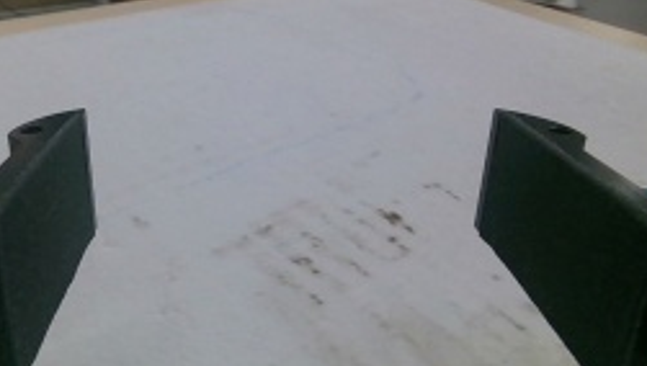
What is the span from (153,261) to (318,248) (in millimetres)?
58

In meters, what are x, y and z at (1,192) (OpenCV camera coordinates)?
(-0.043, 0.001, 0.069)

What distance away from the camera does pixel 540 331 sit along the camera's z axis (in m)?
0.187

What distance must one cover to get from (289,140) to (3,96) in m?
0.147

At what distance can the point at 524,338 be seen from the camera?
18.3 cm

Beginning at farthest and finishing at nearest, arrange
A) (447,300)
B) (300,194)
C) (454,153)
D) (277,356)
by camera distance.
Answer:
(454,153) → (300,194) → (447,300) → (277,356)

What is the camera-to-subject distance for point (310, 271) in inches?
7.56

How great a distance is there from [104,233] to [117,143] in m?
0.062

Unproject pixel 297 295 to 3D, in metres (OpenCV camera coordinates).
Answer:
(-0.009, 0.036, 0.182)

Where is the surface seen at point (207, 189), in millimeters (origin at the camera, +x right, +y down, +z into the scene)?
(-47, 3, 221)

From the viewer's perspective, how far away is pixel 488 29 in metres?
0.442

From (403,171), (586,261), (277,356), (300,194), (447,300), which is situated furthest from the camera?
(403,171)

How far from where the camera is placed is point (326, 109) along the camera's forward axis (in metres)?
0.294

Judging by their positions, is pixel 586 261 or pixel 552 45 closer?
pixel 586 261

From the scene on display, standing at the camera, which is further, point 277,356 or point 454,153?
point 454,153

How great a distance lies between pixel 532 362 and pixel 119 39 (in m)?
0.288

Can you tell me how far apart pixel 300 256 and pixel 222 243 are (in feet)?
0.090

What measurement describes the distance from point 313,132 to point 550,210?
183 mm

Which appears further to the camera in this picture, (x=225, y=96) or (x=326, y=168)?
(x=225, y=96)

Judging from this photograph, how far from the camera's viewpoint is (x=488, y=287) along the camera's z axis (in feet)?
0.656

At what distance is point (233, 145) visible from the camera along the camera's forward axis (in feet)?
0.824

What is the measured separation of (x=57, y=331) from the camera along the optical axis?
15.5 centimetres

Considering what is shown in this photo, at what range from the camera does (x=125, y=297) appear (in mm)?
169
